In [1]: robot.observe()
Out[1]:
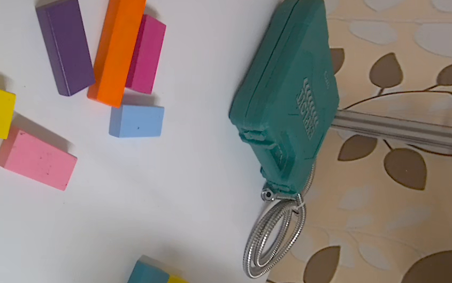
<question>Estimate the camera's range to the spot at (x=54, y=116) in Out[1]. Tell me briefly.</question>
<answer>0.260 m or so.</answer>
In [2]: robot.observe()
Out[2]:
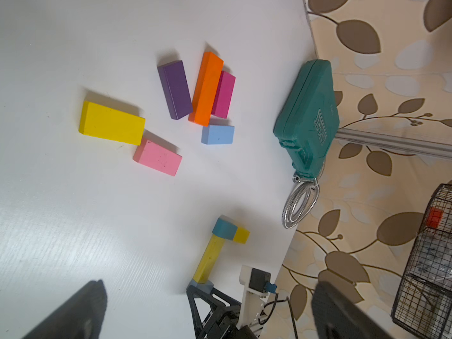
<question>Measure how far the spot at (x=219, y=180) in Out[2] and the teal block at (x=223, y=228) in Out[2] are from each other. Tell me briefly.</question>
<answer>~0.094 m</answer>
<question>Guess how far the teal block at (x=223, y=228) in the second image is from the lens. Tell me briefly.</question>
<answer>Somewhere near 0.415 m.</answer>
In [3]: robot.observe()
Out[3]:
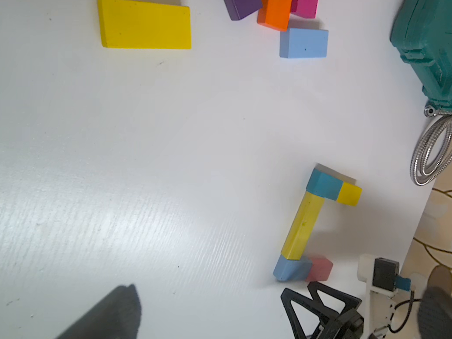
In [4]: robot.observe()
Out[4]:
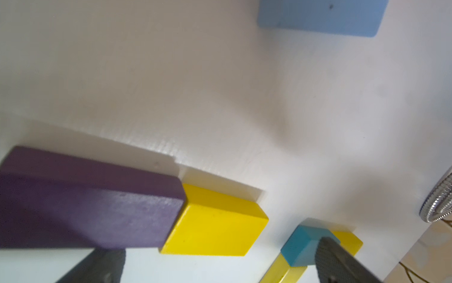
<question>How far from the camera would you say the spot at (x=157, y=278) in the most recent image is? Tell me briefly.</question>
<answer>Looks like 0.125 m.</answer>
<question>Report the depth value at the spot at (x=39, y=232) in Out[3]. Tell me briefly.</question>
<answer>0.242 m, roughly.</answer>
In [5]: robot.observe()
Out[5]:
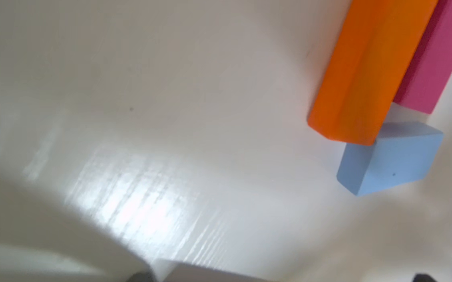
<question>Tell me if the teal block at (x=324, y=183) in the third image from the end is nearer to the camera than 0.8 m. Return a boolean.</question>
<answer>true</answer>
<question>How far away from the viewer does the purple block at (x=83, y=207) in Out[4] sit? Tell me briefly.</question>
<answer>About 0.070 m.</answer>
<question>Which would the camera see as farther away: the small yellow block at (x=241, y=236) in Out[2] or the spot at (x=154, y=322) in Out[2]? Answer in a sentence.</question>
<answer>The small yellow block at (x=241, y=236) in Out[2] is further away.</answer>
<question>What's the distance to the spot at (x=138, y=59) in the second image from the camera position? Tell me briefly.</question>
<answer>Estimated at 0.227 m.</answer>
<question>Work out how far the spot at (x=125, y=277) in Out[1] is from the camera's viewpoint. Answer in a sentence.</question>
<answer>That's 0.379 m.</answer>
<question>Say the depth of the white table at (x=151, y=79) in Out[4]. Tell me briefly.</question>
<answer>About 0.073 m.</answer>
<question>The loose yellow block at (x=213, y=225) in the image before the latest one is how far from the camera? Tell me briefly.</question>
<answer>Depth: 0.104 m.</answer>
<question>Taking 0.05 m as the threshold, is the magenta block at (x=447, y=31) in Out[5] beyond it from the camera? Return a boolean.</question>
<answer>true</answer>
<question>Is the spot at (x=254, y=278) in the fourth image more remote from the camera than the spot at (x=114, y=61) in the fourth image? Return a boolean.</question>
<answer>true</answer>
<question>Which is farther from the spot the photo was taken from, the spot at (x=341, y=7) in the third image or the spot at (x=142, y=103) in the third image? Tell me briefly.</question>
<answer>The spot at (x=341, y=7) in the third image.</answer>
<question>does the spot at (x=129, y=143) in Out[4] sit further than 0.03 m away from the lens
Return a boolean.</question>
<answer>true</answer>
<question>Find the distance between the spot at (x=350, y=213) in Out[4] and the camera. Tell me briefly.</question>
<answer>0.219 m from the camera.</answer>
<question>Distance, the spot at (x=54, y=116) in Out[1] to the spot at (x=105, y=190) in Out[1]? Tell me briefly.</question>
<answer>Best guess: 0.092 m.</answer>
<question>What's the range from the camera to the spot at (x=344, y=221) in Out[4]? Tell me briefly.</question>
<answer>Roughly 0.221 m.</answer>
